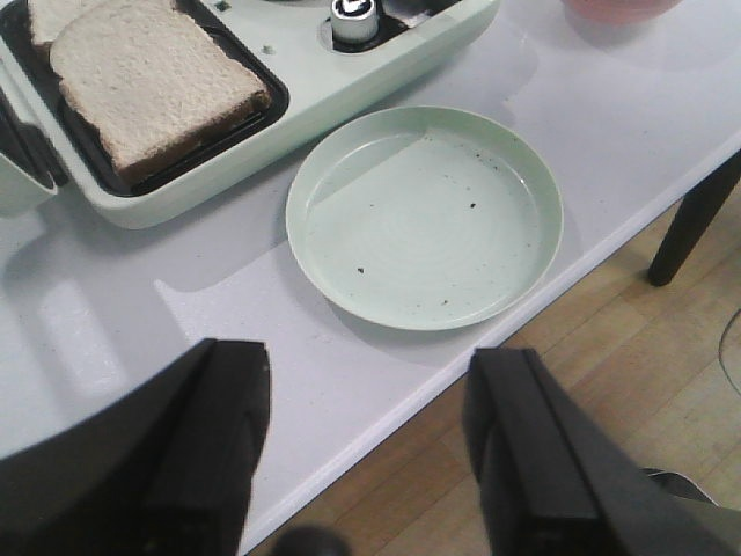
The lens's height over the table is 33.2 cm.
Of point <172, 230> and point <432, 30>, point <432, 30> is higher.
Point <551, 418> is 24.1 cm above the table.
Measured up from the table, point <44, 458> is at 26.0 cm.
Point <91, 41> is 8.9 cm above the table.
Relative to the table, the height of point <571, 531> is 25.2 cm.
